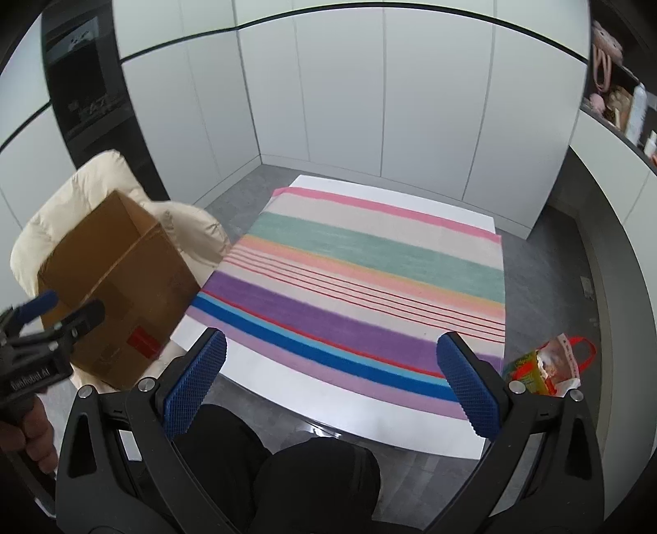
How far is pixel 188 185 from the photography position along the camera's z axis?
4.094 feet

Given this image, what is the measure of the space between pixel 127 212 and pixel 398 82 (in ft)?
3.757

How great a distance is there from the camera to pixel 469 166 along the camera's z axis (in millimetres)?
1024

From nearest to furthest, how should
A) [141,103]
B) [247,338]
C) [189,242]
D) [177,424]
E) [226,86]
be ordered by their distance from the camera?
[177,424] < [247,338] < [189,242] < [141,103] < [226,86]

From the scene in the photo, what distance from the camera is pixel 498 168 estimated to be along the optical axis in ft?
3.076

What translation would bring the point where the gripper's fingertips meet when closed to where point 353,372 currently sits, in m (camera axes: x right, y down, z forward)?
(0.034, 0.126, 0.208)

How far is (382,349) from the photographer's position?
0.358m

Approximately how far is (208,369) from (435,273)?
43.2 cm

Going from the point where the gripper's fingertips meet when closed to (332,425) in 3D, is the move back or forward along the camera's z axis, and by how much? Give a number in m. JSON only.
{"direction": "forward", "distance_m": 0.158}

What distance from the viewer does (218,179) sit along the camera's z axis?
1.432 m

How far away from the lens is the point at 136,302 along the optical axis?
0.327 meters

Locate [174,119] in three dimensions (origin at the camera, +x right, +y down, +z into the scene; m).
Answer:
(-0.800, -0.722, 0.972)

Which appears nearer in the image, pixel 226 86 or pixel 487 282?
pixel 487 282

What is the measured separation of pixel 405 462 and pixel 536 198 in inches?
49.54

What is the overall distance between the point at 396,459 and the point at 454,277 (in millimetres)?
605

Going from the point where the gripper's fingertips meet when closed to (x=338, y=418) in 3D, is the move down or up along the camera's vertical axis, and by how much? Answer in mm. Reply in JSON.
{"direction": "down", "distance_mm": 179}

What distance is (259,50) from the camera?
1.040 metres

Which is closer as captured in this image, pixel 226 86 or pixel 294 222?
pixel 294 222

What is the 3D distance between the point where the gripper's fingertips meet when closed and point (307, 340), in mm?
265

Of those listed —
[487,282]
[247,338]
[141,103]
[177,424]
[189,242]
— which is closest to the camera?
[177,424]

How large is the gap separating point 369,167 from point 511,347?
114.3 cm

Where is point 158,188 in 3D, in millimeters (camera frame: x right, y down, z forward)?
(-899, -372, 1071)

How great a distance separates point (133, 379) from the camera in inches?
13.65

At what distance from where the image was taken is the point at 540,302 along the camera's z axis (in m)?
0.840

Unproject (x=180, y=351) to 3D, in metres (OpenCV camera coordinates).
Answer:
(-0.308, 0.190, 0.430)

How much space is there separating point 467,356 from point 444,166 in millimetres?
1245

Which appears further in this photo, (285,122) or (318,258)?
(285,122)
